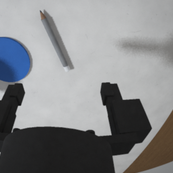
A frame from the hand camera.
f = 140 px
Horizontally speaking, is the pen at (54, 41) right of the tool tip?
No
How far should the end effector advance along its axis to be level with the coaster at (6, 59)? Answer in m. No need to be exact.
About 0.10 m
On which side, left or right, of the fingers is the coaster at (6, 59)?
Left
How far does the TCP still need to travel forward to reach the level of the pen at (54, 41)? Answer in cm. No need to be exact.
About 10 cm
